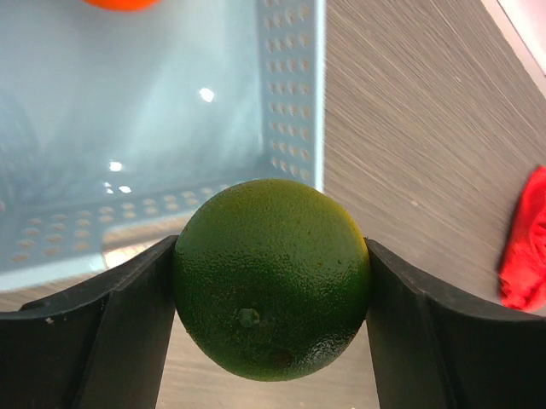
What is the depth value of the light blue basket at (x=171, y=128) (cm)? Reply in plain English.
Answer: From the look of it, the light blue basket at (x=171, y=128) is 25.7 centimeters from the camera.
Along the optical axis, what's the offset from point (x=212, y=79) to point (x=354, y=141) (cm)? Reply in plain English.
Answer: The difference in camera distance, point (x=354, y=141) minus point (x=212, y=79), is 7.5 centimeters.
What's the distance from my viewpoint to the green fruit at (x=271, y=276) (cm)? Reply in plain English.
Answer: The distance from the camera to the green fruit at (x=271, y=276) comes out to 10.2 centimeters.
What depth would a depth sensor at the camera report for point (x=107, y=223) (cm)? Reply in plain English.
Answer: Point (x=107, y=223) appears at a camera distance of 23.0 centimeters.
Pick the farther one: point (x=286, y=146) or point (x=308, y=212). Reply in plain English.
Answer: Between point (x=286, y=146) and point (x=308, y=212), the one lying at greater depth is point (x=286, y=146).
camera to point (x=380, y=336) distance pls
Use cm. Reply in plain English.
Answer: Looking through the camera, point (x=380, y=336) is about 11.4 centimeters away.
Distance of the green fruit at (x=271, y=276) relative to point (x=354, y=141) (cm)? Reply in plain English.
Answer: The 3D distance between point (x=354, y=141) and the green fruit at (x=271, y=276) comes to 25.9 centimeters.
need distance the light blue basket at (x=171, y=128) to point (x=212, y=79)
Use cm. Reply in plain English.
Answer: From the light blue basket at (x=171, y=128) to point (x=212, y=79) it is 4.9 centimeters.
